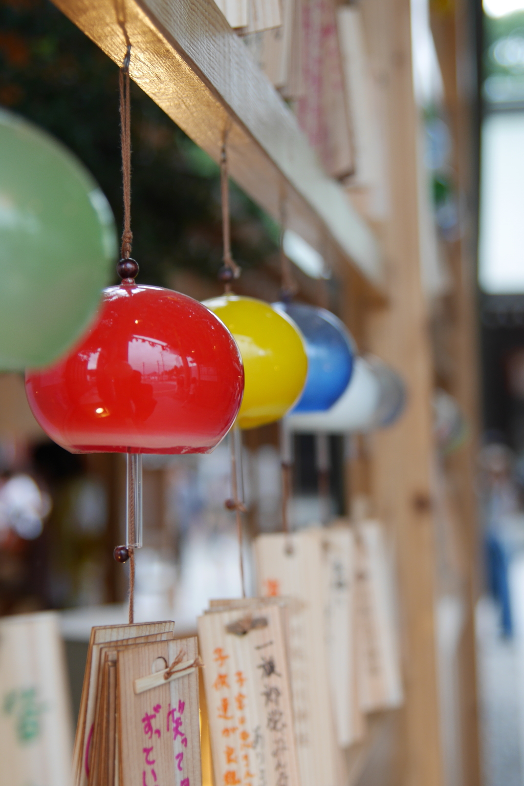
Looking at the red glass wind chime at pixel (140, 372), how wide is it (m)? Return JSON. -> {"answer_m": 0.075}
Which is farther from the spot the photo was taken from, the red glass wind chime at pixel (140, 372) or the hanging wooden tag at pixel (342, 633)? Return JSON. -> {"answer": "hanging wooden tag"}
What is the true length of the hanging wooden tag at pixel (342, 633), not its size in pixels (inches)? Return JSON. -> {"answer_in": 5.3}
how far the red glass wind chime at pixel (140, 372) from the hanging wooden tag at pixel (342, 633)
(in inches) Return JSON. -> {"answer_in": 14.1}
